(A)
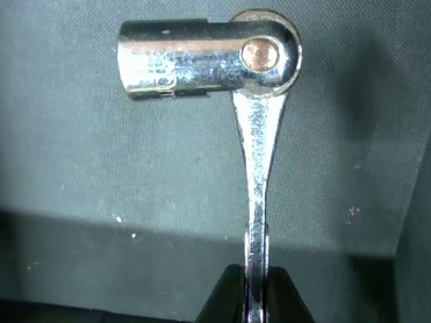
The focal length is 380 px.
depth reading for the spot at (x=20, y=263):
17.4 cm
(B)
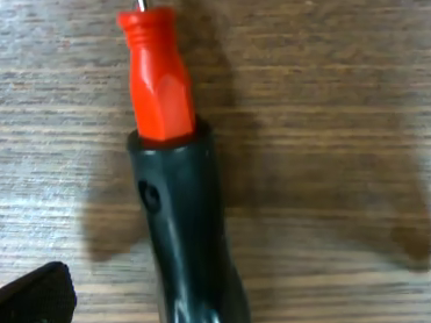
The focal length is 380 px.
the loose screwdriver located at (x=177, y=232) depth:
7.9 cm
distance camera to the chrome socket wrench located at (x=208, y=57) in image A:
7.1 cm
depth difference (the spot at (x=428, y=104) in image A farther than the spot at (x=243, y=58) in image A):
4.6 cm
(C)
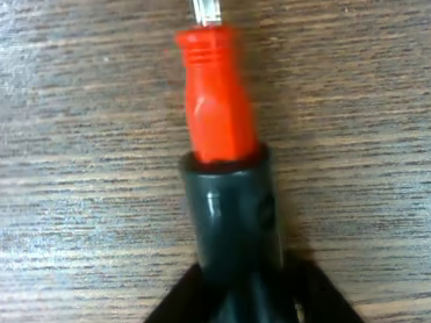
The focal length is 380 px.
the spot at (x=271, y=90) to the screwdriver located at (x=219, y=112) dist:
1.3 cm
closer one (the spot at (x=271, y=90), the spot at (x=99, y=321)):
The spot at (x=271, y=90)
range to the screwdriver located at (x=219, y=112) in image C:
7.0 cm
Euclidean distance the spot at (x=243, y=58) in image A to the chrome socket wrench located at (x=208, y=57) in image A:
0.7 cm
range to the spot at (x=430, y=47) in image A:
10.9 cm
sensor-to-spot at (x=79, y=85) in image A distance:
13.4 cm
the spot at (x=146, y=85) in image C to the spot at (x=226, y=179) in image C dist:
2.6 cm
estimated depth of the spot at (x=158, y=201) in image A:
14.9 cm
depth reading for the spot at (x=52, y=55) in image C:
7.8 cm
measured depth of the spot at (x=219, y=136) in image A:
13.3 cm
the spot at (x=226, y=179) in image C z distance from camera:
7.1 cm
